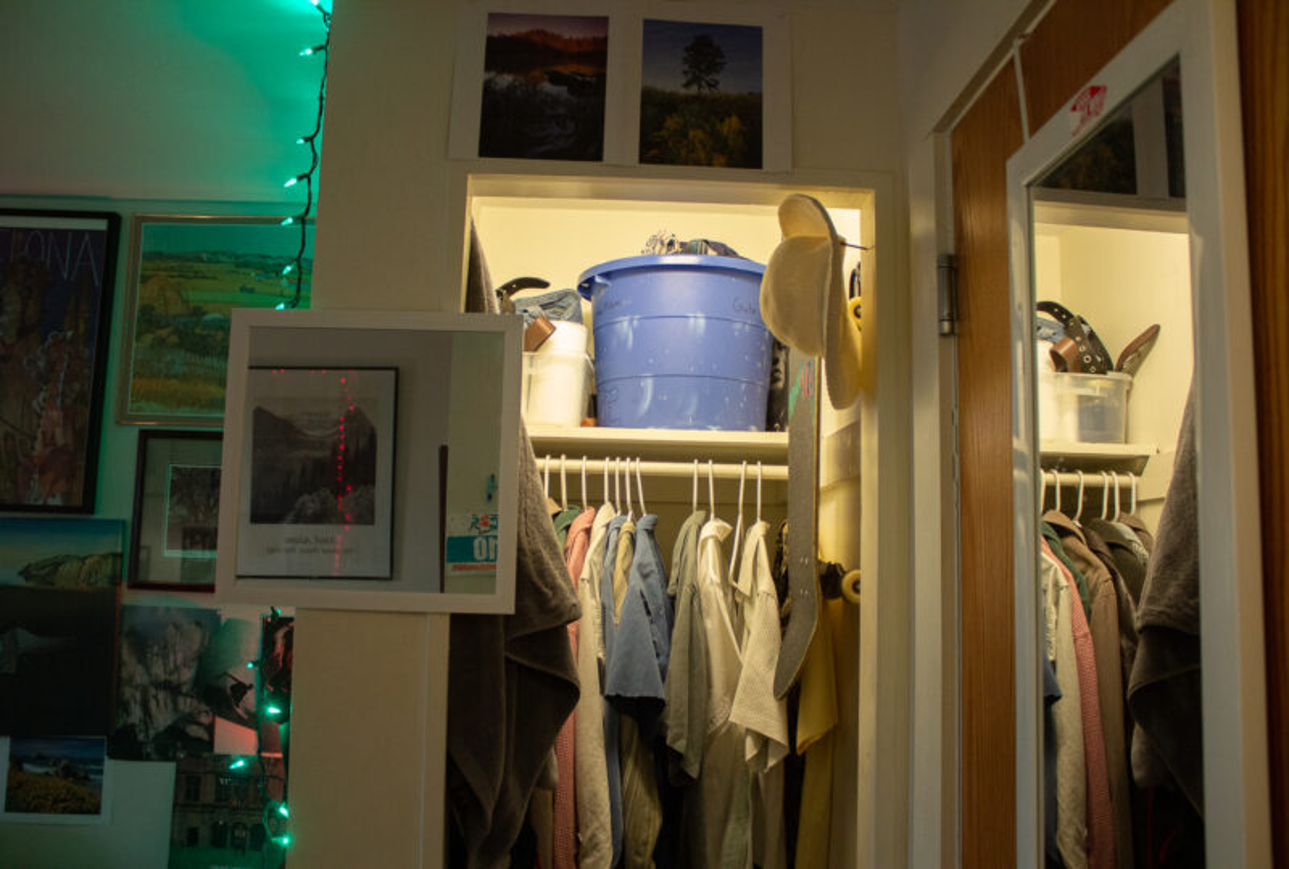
<question>width of the blue plastic storage bin at column 679, row 342?</question>
<answer>Approximately 0.49 m.</answer>
<question>How wide does the tree landscape photograph at column 701, row 94 measure?</question>
<answer>Approximately 0.26 m.</answer>
<question>Which one is more in the foreground, the tree landscape photograph at column 701, row 94 or the blue plastic storage bin at column 679, row 342?</question>
<answer>The tree landscape photograph.</answer>
